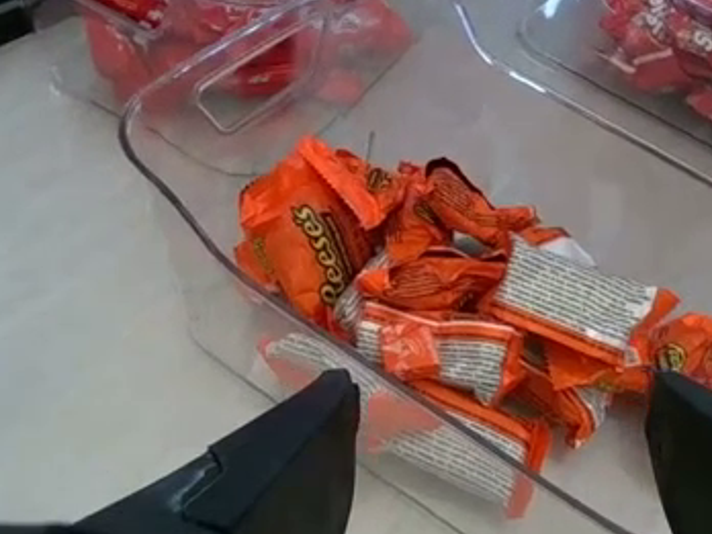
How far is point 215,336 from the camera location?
0.910ft

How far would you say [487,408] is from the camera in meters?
0.258

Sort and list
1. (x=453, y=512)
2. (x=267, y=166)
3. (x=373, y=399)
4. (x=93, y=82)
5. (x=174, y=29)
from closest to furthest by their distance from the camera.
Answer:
1. (x=373, y=399)
2. (x=453, y=512)
3. (x=174, y=29)
4. (x=267, y=166)
5. (x=93, y=82)

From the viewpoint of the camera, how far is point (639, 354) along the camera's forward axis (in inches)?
10.40

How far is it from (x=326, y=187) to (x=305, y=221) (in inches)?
0.92

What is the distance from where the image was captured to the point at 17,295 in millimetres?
293

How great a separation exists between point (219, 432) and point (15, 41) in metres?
0.267

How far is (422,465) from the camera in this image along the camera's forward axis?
244mm

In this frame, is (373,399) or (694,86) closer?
(373,399)

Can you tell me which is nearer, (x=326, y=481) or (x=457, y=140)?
(x=326, y=481)

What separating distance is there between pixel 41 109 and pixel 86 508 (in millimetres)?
218

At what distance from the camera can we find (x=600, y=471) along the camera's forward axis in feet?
0.887

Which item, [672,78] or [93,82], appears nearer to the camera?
[93,82]

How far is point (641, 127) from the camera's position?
42.6cm

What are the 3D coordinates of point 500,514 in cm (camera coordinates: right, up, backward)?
(5.6, -9.5, -24.8)

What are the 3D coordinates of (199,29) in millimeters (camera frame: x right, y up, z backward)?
(-64, 98, -286)

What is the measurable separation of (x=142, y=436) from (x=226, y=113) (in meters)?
0.129

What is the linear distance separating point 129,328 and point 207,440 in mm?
62

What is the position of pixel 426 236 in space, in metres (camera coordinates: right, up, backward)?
(0.033, 0.014, -0.300)

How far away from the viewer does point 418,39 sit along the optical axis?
0.434m

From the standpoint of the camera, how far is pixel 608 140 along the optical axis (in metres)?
0.413

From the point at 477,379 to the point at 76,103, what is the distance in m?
0.260

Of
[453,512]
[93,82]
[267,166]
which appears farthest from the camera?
[93,82]
